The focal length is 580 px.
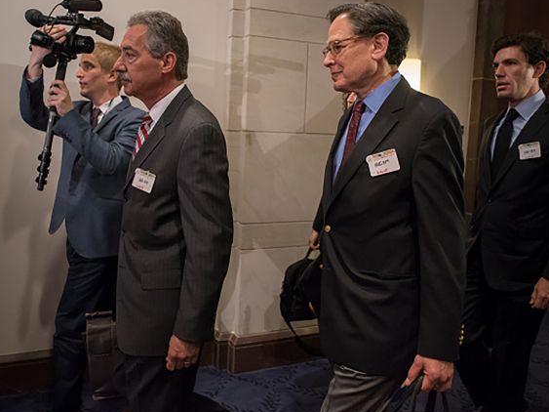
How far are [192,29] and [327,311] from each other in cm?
192

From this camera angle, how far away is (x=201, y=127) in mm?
1761

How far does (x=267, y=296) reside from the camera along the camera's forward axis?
330 cm

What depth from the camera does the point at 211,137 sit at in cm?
177

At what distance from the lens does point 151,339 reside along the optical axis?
1.81m

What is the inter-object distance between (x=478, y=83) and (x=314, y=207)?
167 centimetres

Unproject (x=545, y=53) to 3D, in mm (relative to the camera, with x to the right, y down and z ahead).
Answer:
(1227, -691, 2580)

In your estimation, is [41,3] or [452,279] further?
[41,3]

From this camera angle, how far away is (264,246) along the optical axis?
10.7 feet

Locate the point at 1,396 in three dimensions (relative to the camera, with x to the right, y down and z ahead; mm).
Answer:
(-1354, 946, 2892)

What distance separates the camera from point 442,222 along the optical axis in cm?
149

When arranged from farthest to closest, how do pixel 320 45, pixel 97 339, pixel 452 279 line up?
pixel 320 45
pixel 97 339
pixel 452 279

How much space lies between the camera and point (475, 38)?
4107 millimetres

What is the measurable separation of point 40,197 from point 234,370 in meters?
1.39

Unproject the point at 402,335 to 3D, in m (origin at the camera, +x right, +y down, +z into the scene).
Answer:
(0.36, 0.36, 1.60)

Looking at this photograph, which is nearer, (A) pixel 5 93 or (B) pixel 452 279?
(B) pixel 452 279

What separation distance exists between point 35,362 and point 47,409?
275 mm

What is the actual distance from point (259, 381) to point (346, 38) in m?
2.13

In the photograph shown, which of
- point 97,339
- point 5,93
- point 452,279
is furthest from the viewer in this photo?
point 5,93

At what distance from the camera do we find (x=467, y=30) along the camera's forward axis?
4.07 meters

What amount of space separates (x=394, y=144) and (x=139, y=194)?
31.5 inches

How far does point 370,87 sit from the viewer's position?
1692mm

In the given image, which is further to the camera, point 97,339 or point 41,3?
point 41,3
